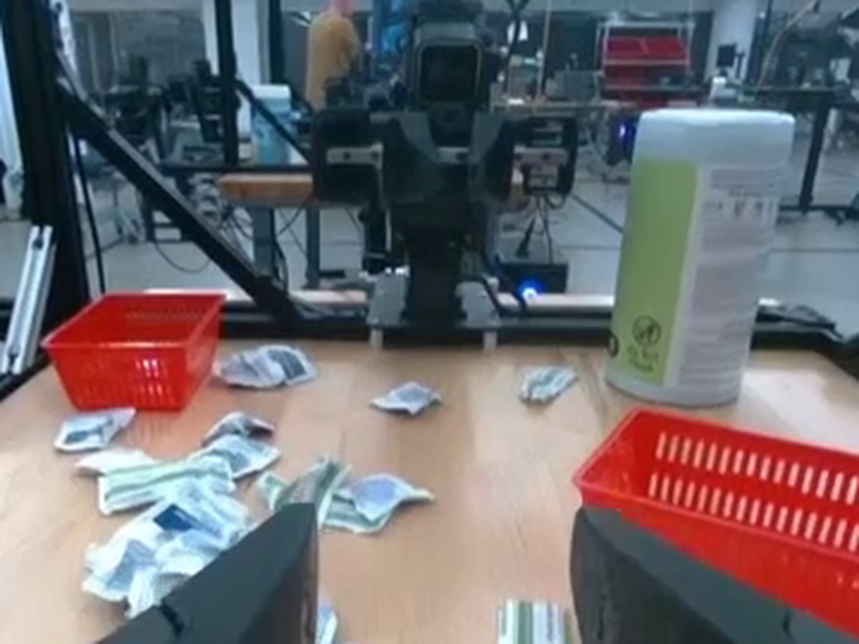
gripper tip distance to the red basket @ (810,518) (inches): 14.9
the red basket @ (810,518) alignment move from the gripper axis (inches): 8.7 right and 5.2 down
